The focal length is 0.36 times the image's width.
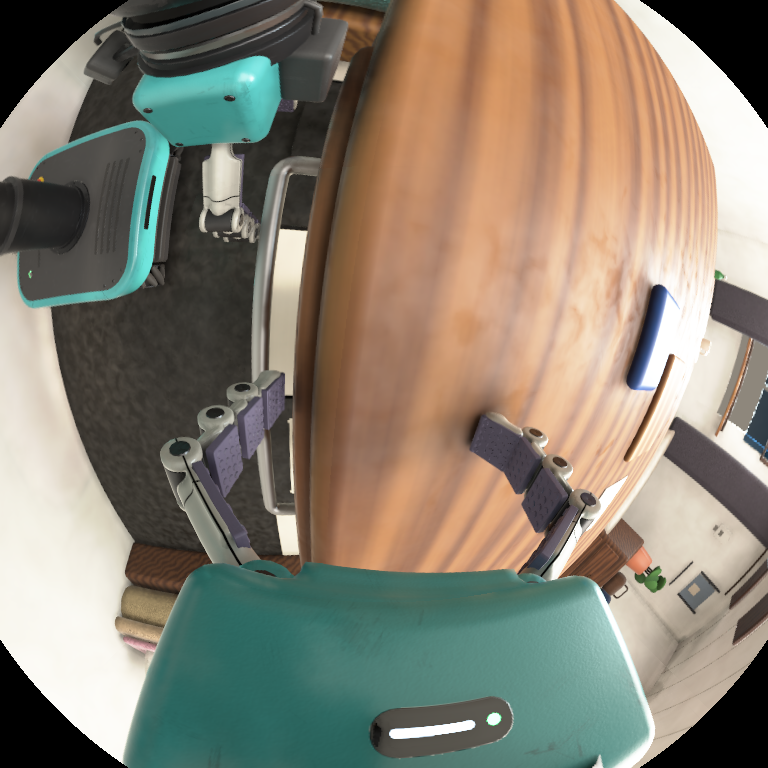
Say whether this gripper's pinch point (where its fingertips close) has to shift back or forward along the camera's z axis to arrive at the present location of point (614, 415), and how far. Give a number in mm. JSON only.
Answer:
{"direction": "forward", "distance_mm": 56}

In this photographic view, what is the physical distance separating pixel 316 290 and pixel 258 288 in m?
0.105

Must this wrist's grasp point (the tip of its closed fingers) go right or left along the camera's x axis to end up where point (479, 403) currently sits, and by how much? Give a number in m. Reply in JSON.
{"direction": "right", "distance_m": 0.045}

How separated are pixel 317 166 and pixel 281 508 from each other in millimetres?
352

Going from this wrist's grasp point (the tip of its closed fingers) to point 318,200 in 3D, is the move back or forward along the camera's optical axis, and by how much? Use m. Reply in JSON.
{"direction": "back", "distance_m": 0.045}

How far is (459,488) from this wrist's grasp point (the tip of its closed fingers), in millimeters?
70

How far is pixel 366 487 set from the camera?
0.449ft

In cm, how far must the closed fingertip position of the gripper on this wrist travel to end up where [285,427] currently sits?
89.7

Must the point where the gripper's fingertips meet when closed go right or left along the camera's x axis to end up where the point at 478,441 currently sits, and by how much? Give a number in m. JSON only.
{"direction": "right", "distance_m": 0.046}

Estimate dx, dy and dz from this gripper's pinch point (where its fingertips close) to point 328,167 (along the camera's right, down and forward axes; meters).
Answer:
(-0.028, -0.110, -0.052)

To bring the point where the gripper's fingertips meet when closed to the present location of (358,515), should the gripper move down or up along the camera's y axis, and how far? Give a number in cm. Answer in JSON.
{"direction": "down", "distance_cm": 6.2}

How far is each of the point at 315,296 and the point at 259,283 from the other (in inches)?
4.10

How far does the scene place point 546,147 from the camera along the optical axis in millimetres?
84

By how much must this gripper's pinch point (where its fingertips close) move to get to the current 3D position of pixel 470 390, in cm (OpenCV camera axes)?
(3.9, -1.0, -2.0)

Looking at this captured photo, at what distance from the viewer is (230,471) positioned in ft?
0.284

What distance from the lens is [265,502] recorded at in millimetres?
284

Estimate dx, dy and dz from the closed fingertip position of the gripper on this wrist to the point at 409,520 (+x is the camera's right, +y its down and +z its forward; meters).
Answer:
(0.013, 0.074, 0.012)

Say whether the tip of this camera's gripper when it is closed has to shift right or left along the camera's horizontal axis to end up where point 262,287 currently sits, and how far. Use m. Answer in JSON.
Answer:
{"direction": "left", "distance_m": 0.097}

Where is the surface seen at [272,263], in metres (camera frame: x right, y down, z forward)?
(-0.087, -0.094, 0.190)

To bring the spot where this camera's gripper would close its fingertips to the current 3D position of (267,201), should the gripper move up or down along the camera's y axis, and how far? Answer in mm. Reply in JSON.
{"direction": "up", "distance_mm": 151}
